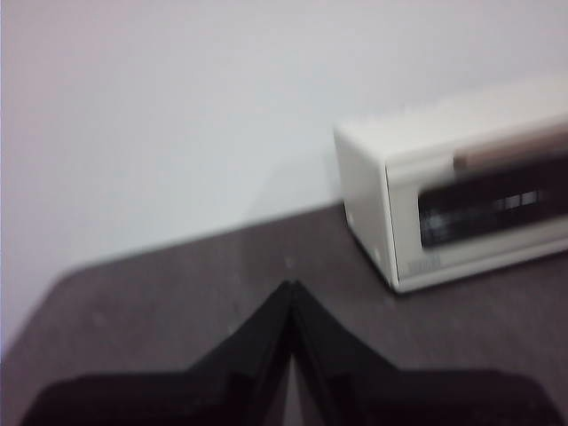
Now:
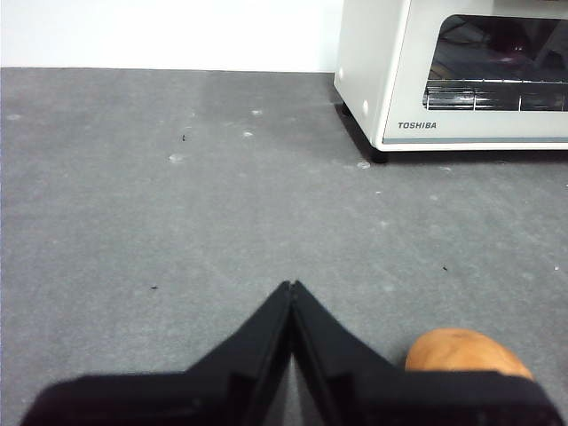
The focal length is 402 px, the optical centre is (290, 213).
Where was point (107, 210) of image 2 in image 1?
hidden
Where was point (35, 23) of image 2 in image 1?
[101, 229]
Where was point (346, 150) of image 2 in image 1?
[371, 286]
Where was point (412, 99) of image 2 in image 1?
[412, 247]
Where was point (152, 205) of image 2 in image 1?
hidden
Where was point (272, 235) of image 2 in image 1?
hidden
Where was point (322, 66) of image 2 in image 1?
[335, 197]
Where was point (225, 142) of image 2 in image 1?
hidden
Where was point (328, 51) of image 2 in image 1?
[337, 184]
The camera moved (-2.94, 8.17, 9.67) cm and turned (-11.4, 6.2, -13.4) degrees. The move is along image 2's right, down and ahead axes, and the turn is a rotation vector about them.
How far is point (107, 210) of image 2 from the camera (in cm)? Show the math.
Same point in image 1: hidden, so can't triangulate
Depth by eye ≈ 35.6 cm
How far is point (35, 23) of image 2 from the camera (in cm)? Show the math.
Same point in image 1: (101, 229)
Lens distortion: small
Without the rotation = (101, 229) rotated by (11.4, -6.2, 13.4) degrees = (51, 94)
Parallax in y = 94 - 23 = 71 px
Pixels from centre = 94 - 213 = -119 px
Depth = (focal length · move down - pixels from centre · move ahead) / parallax = (402 · 8.17 - (-119) · 9.67) / 71 = (3284.34 - (-1150.73)) / 71 = 4435.07 / 71 = 62.5 cm
